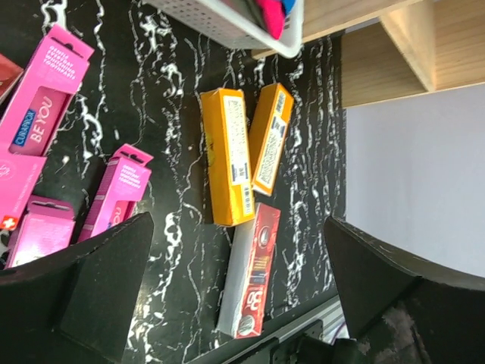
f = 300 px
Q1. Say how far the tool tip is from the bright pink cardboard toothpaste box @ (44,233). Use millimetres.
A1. 187

